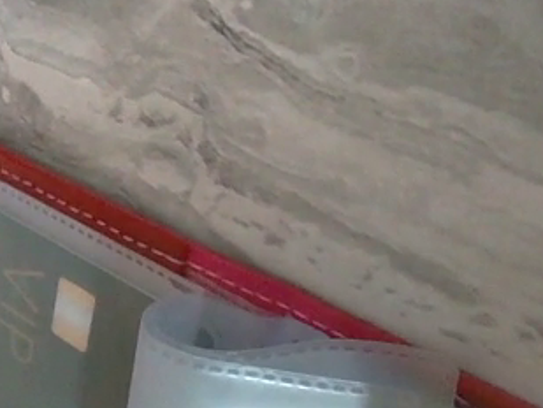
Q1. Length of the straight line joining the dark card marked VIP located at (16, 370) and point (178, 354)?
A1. 58 mm

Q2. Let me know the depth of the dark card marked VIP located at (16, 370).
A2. 130 mm

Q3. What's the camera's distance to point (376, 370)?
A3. 87 mm

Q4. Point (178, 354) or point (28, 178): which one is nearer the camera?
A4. point (178, 354)

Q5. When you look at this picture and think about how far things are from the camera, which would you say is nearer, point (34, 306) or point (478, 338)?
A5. point (478, 338)

